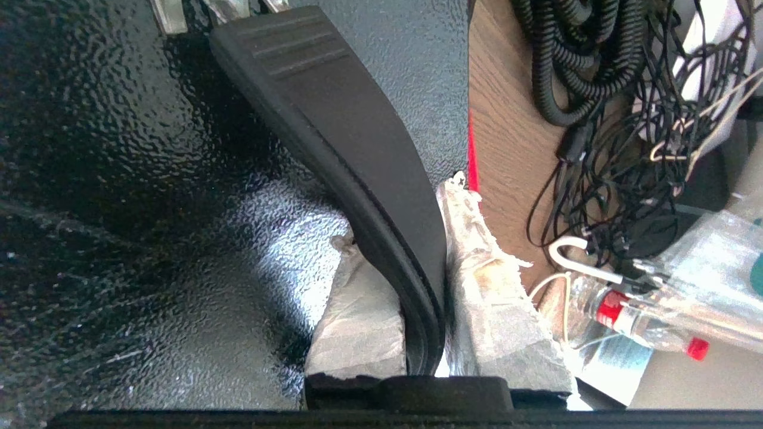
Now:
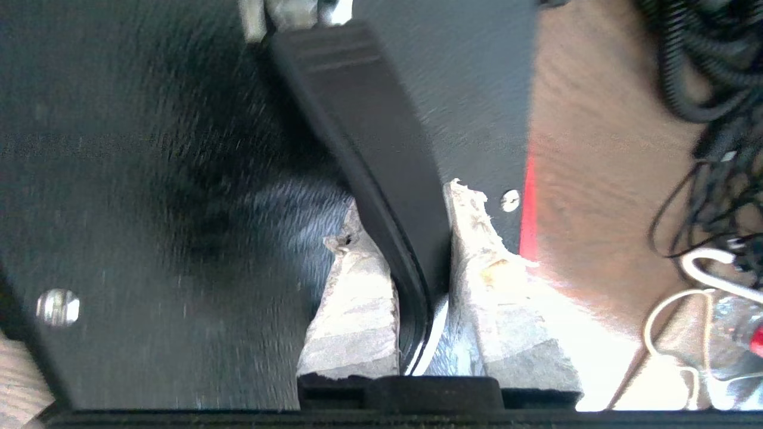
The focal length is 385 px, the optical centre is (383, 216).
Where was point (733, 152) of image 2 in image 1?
[584, 153]
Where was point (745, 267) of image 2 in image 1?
[591, 251]
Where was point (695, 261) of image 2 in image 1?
[558, 248]
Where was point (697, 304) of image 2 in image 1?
[560, 286]
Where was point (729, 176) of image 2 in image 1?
[581, 174]
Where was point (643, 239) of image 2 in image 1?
[521, 231]
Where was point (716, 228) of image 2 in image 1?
[573, 219]
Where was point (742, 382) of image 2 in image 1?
[587, 348]
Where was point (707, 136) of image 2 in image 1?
[565, 138]
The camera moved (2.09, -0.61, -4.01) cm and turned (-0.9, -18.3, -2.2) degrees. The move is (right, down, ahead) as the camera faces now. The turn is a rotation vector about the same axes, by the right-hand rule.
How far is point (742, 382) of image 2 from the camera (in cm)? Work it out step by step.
Match in image 1: (587, 348)
Lens distortion: small
Corrected for the turn = (587, 348) rotated by (0.9, 18.3, 2.2) degrees = (775, 389)
Shift in x = 775 - 742 = 33 px
Pixels from centre = 775 - 383 = 392 px
Depth = (focal length * move right - pixels from centre * move ahead) / shift = (385 * 2.09 - 392 * (-4.01)) / 33 = (804.65 - (-1571.92)) / 33 = 2376.57 / 33 = 72.0 cm
